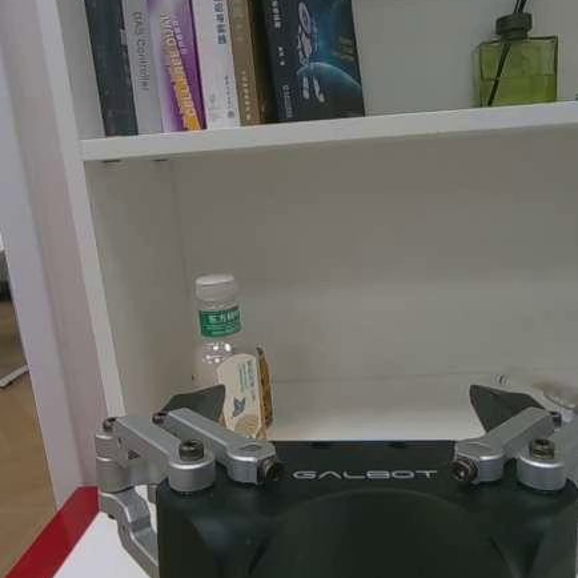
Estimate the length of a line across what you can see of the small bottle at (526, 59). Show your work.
Real size ≈ 9.3 cm
Endpoints: (476, 59), (557, 59)
Apparent size = 557 − 476 = 81 px
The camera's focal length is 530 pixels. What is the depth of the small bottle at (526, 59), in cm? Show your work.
Depth = focal length × real size / apparent size = 530 × 9.3 / 81 = 60.9 cm
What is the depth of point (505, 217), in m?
0.694
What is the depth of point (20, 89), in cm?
70.0
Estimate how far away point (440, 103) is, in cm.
62.9
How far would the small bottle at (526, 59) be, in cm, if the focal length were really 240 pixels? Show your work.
Depth = focal length × real size / apparent size = 240 × 9.3 / 81 = 27.6 cm
